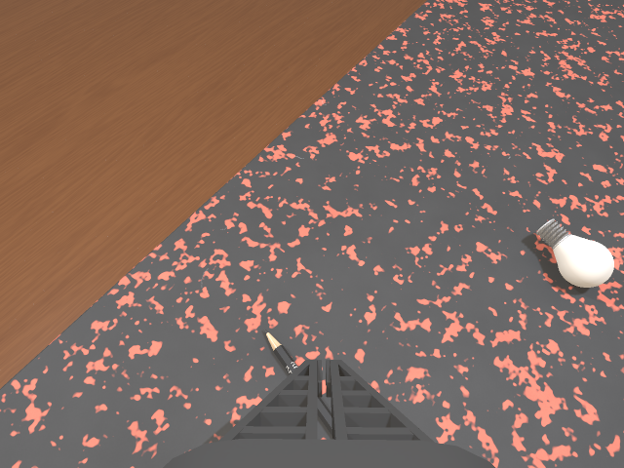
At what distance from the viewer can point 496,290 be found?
1.027 feet

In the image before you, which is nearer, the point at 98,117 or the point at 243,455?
the point at 243,455

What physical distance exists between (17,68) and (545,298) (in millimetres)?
2185

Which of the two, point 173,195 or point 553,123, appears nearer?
point 553,123

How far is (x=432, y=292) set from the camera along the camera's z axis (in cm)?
31.0

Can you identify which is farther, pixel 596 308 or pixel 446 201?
pixel 446 201

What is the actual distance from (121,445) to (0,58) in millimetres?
2186

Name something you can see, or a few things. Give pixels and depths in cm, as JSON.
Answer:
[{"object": "bulb", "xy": [578, 256], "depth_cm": 29.7}]

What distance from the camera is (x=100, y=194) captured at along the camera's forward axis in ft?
4.812

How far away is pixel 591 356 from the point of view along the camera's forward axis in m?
0.288

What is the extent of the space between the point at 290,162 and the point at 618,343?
277 millimetres

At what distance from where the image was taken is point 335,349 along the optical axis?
0.284m

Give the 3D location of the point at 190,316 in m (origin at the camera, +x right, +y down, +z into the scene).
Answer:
(-0.083, 0.056, 0.293)

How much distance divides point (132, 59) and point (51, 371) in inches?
75.24

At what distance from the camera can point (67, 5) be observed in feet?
6.830

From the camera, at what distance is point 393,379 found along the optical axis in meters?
0.275

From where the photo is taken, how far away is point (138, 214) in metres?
1.426

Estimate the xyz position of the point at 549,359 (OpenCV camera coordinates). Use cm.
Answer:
(15.7, 8.3, 28.6)
